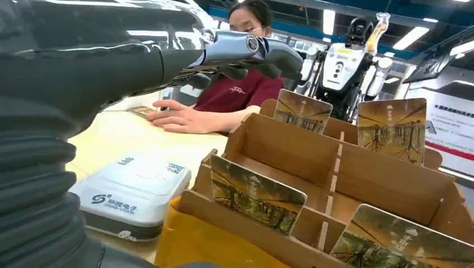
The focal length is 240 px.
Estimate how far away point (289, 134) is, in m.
0.241
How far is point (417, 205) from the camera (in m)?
0.215
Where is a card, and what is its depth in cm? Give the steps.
Position in the image: (257, 192)
Edges: (211, 177), (297, 214)
Size in pixels = √((297 - 211)² + (214 - 177)²) = 94 px
Actual size ≈ 5.1 cm
Depth = focal length × actual size / size in pixels = 240 × 5.1 / 94 = 13.0 cm
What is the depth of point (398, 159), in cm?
21.3
